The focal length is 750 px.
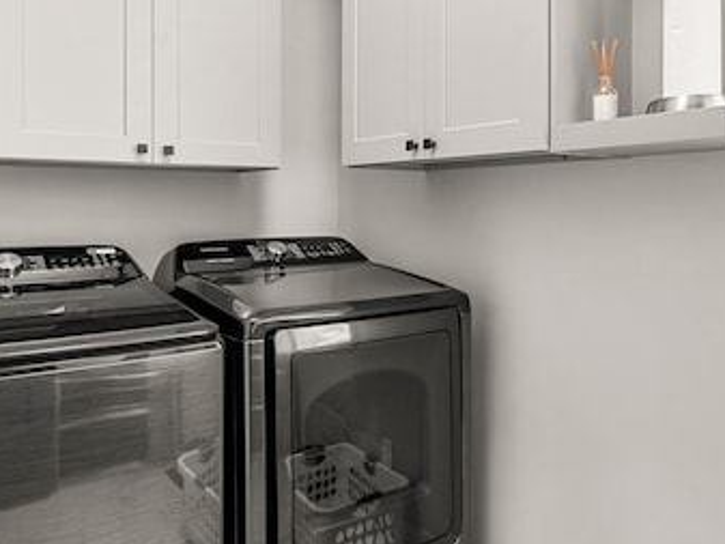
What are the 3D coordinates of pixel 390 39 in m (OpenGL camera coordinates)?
(0.08, 0.66, -2.08)

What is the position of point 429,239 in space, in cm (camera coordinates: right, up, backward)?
(22, 11, -239)

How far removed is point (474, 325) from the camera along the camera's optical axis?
2243 millimetres

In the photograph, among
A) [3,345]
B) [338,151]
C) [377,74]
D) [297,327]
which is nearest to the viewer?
[3,345]

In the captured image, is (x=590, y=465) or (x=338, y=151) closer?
(x=590, y=465)

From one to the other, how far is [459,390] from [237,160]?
0.93 meters

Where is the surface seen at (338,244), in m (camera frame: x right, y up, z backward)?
(-0.07, 0.10, -2.55)

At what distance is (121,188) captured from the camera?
2.36 metres

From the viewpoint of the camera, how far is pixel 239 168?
232cm

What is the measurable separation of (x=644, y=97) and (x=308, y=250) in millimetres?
1173

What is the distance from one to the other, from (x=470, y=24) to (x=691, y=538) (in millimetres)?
1302

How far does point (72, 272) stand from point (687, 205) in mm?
1597

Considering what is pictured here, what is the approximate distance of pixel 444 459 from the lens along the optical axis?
2.07m

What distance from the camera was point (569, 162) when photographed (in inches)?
74.0

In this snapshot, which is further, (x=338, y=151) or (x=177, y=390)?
(x=338, y=151)

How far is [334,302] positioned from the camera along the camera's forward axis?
1.86 metres

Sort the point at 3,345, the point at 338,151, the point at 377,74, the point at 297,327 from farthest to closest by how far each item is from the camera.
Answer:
1. the point at 338,151
2. the point at 377,74
3. the point at 297,327
4. the point at 3,345

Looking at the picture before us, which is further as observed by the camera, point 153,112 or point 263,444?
point 153,112

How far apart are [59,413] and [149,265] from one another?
952 mm

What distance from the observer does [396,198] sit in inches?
98.9

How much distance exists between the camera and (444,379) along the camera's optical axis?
206 cm

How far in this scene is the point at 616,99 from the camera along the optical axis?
156 cm

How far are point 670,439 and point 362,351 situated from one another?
75 cm
